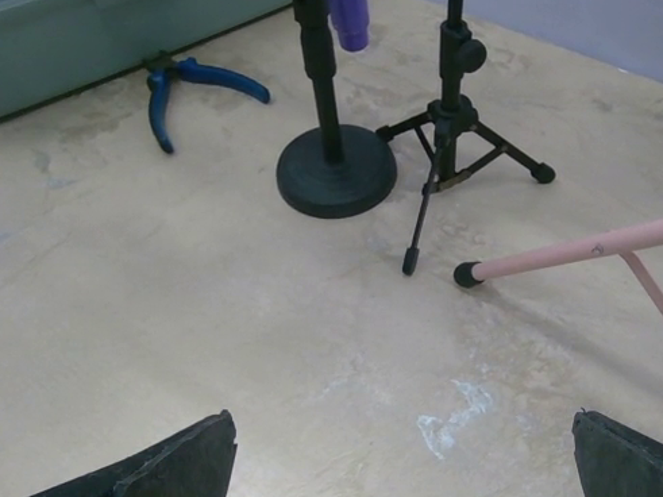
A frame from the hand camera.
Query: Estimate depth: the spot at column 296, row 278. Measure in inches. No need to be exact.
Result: About 19 inches.
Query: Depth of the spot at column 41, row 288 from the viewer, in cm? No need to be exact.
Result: About 51 centimetres.
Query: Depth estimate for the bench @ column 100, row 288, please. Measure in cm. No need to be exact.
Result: About 50 centimetres.
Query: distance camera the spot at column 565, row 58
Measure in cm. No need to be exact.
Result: About 63 centimetres.
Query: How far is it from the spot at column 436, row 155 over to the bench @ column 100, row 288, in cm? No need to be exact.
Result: About 29 centimetres.
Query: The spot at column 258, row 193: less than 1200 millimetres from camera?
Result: Yep.
